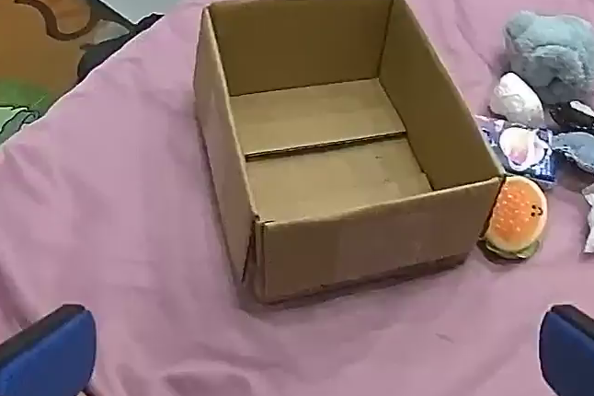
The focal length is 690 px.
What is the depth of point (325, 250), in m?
0.388
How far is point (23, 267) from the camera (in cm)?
40.3
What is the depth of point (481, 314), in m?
0.432
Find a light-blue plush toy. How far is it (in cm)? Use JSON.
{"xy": [559, 54], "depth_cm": 54.3}
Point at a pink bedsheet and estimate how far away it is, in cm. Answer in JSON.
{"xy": [411, 387], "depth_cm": 39.4}
